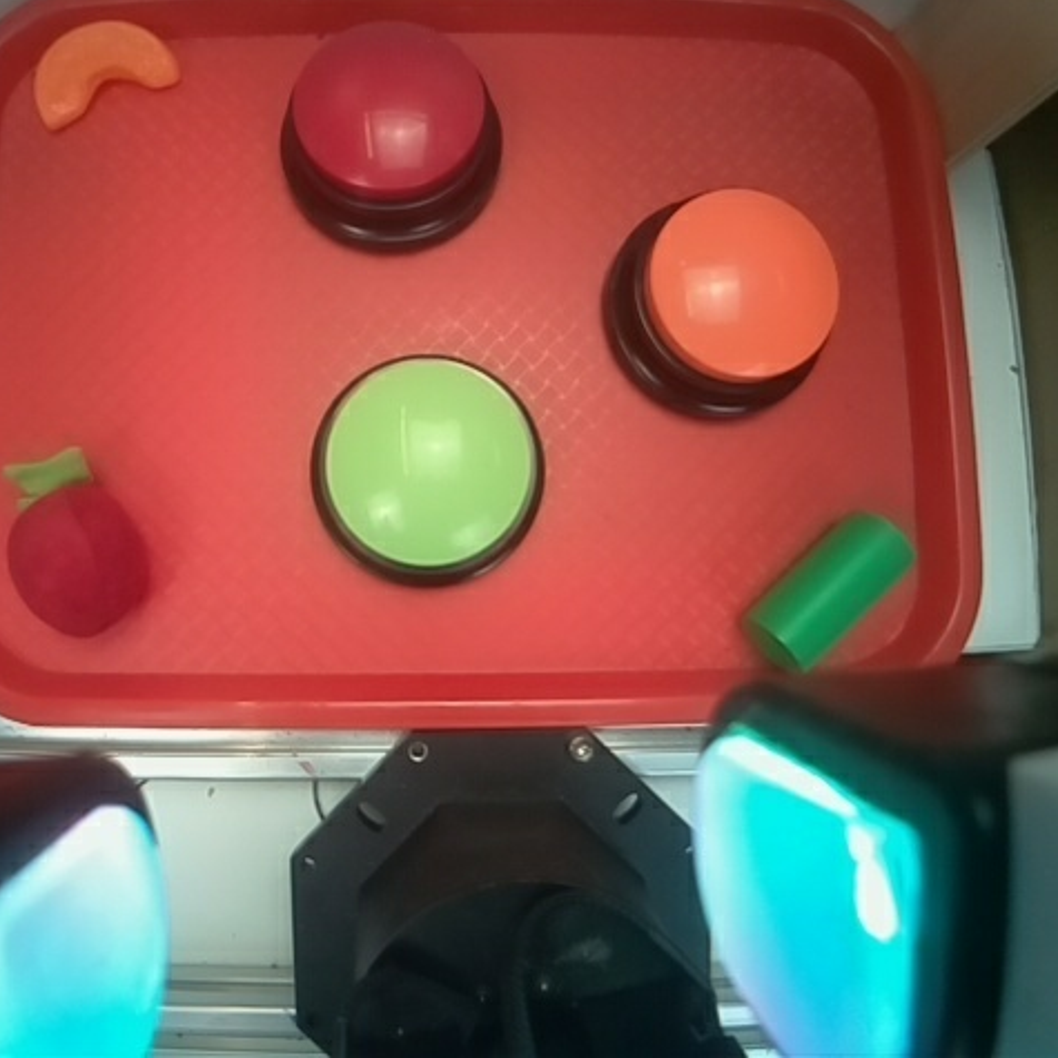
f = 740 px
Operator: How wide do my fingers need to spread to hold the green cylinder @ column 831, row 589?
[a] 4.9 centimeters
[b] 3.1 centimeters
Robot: [b] 3.1 centimeters
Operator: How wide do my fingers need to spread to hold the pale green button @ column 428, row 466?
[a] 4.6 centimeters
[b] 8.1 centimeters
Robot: [b] 8.1 centimeters
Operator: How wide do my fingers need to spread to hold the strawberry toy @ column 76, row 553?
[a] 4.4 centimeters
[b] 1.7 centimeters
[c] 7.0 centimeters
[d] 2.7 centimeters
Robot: [a] 4.4 centimeters
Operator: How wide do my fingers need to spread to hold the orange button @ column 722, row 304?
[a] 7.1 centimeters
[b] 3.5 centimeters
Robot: [a] 7.1 centimeters
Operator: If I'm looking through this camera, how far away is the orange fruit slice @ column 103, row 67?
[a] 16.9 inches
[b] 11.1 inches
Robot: [b] 11.1 inches
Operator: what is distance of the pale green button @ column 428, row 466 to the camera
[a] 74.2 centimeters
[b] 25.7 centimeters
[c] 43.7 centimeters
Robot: [b] 25.7 centimeters
